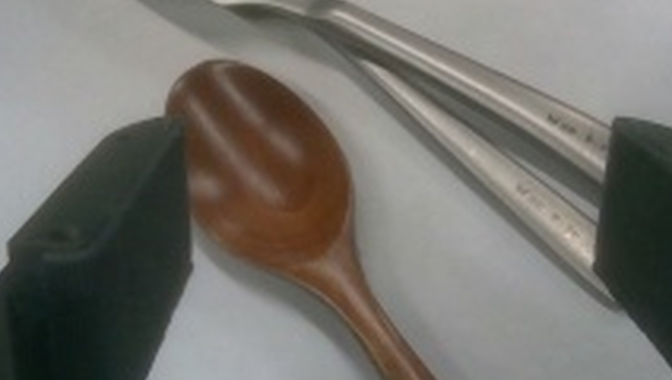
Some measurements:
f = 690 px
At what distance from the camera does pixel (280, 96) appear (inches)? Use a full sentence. Pixel (280, 96) appears at a camera distance of 7.2 inches.
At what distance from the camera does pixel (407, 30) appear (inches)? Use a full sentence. Pixel (407, 30) appears at a camera distance of 7.7 inches.
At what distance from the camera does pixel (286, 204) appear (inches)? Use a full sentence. Pixel (286, 204) appears at a camera distance of 6.7 inches.
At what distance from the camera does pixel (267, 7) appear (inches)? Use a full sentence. Pixel (267, 7) appears at a camera distance of 8.0 inches.
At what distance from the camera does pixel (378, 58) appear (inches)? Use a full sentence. Pixel (378, 58) appears at a camera distance of 7.6 inches.
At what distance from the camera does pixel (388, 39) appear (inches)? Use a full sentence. Pixel (388, 39) appears at a camera distance of 7.6 inches.
